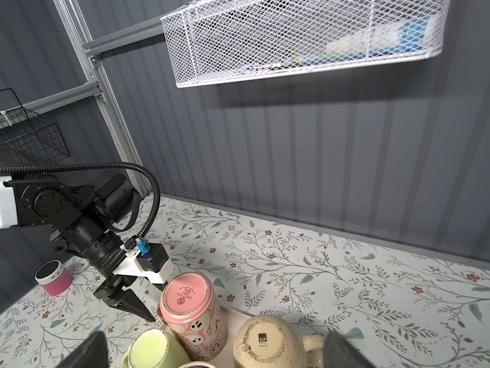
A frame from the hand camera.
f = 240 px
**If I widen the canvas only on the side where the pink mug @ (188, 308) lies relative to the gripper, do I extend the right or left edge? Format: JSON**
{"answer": "left"}

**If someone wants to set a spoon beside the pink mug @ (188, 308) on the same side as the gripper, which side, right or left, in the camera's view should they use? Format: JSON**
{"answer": "right"}

